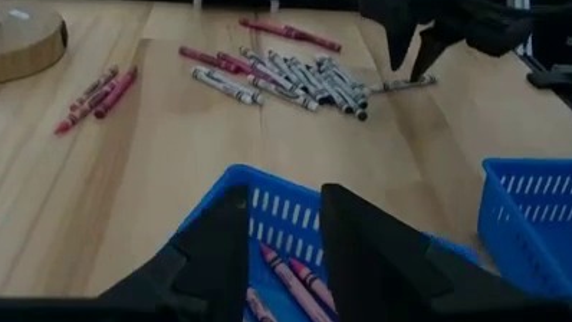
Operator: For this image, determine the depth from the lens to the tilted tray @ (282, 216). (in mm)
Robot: Estimated at 300 millimeters.
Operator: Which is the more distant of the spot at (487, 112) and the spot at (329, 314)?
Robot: I'd go with the spot at (487, 112).
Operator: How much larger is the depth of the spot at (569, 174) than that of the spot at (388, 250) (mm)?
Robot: By about 271 millimeters.
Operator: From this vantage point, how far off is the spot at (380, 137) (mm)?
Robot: 438 millimeters from the camera.
